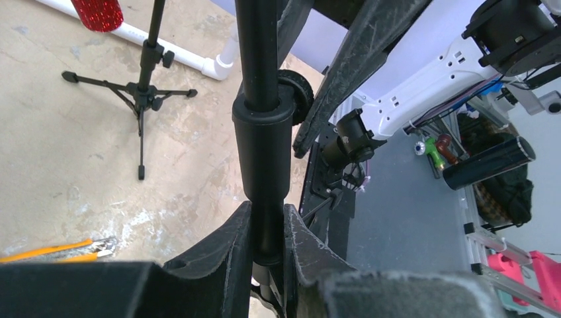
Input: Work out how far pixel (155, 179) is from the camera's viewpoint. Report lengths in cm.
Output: 43.0 cm, roughly.
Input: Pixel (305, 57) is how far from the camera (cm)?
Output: I'd say 77.9 cm.
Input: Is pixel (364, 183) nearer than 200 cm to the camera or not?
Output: yes
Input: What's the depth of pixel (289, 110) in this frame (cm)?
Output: 8.6 cm from the camera.
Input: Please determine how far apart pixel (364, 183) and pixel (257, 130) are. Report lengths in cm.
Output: Estimated: 60.4 cm.
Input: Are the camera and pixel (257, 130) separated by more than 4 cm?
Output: yes
